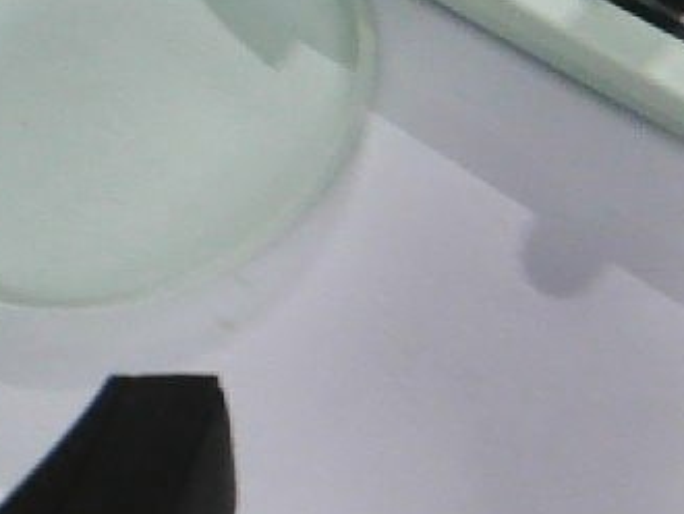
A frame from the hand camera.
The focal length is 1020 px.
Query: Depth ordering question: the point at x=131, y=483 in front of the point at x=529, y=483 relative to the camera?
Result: yes
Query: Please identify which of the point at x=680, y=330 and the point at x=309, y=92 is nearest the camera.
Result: the point at x=680, y=330
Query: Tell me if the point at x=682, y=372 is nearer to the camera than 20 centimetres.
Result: no
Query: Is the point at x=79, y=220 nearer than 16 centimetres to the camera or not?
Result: no
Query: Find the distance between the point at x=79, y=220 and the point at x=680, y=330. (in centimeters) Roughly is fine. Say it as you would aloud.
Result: twenty-two centimetres
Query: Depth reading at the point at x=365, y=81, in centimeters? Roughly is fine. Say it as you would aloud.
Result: thirty-seven centimetres
